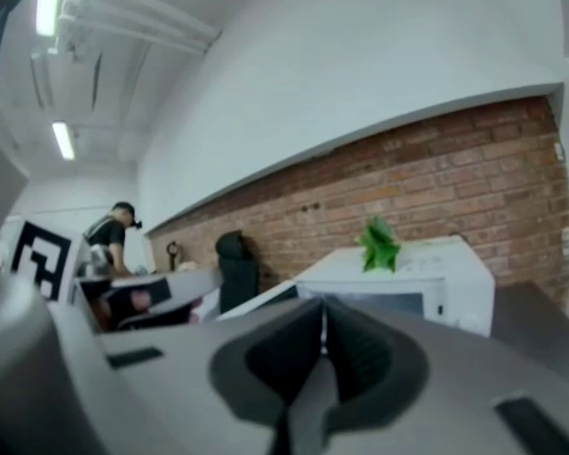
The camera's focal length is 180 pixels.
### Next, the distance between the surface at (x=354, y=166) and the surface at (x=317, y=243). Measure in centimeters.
approximately 39.4 cm

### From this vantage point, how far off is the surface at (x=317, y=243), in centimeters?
approximately 85.0 cm

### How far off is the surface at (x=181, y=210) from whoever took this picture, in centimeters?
approximately 166.3 cm

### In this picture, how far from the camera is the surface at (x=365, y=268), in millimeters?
approximately 392 mm

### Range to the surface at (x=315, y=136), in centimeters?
approximately 63.0 cm

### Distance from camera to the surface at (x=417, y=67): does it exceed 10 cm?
yes

